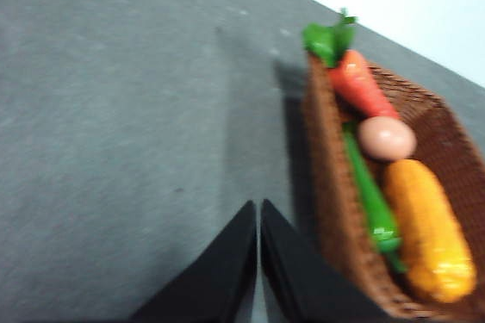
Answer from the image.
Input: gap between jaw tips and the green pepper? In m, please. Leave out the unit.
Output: 0.199
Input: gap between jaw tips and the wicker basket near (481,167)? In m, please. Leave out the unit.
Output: 0.338
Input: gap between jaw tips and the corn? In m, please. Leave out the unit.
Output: 0.206
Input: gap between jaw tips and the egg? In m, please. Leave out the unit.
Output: 0.278
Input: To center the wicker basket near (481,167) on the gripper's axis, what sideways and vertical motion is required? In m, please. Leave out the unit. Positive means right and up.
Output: (0.215, -0.110)
